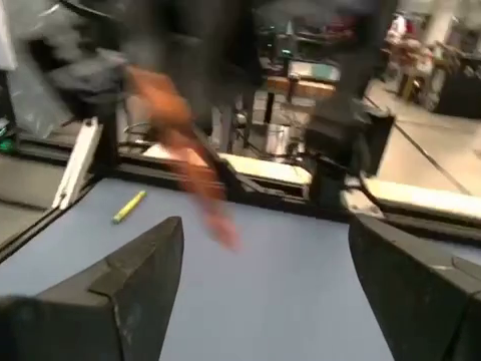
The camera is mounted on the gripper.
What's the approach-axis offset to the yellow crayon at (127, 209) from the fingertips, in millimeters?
307 millimeters
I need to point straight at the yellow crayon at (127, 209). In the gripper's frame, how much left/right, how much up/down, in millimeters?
Left: 156 millimeters and down: 140 millimeters
